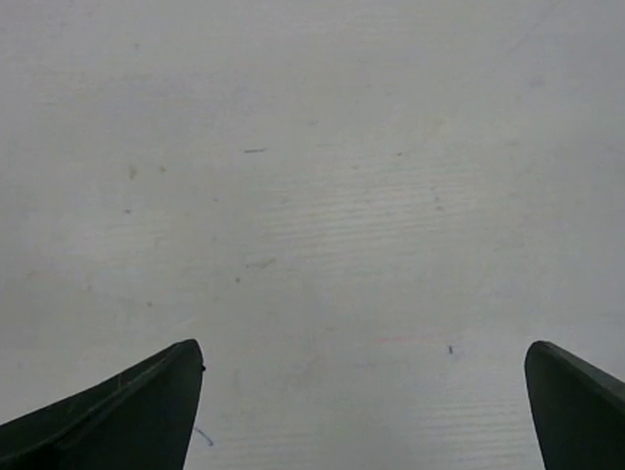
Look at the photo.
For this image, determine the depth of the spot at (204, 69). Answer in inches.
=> 12.3 inches.
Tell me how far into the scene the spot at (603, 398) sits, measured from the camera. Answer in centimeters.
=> 9.8 centimeters.
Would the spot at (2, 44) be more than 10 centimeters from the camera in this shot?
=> Yes.
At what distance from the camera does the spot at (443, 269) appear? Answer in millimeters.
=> 290 millimeters.
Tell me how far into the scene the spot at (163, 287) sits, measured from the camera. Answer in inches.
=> 11.8 inches.
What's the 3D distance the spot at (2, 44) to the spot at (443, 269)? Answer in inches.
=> 10.0 inches.
